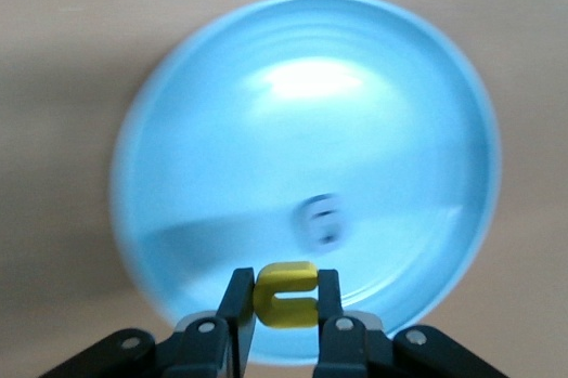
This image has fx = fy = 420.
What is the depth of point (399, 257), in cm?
25.2
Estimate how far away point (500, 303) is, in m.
0.287
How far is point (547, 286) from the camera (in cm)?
29.4
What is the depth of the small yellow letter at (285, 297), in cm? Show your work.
True size ≈ 2.2 cm
Opposite edges: (285, 262), (285, 328)
Size in the image = 328 − 262 = 66 px
Depth = focal length × true size ÷ size in the image = 420 × 2.2 ÷ 66 = 14.0 cm
